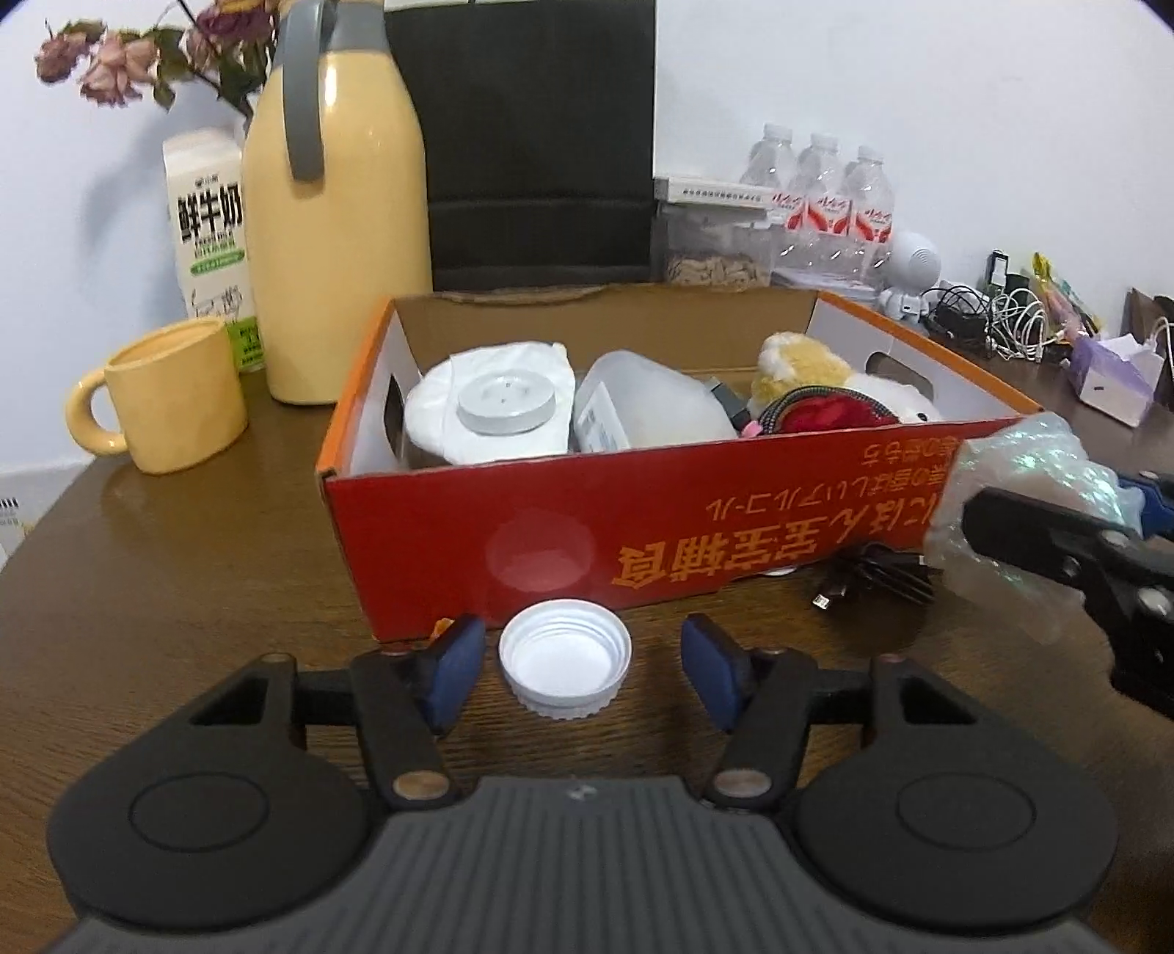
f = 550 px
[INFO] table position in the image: column 183, row 587
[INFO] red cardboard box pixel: column 660, row 521
